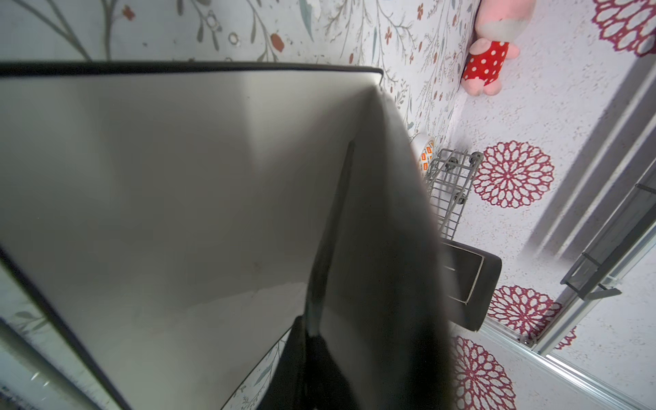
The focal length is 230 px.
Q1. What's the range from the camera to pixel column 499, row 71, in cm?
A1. around 50.2 centimetres

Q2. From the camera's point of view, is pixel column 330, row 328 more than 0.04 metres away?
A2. yes

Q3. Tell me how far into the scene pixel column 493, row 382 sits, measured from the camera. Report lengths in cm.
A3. around 64.4 centimetres

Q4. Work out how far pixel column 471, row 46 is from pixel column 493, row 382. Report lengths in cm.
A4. around 81.5 centimetres

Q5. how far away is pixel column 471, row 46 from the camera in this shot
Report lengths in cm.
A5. around 47.0 centimetres

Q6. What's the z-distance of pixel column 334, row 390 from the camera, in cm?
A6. around 6.0 centimetres

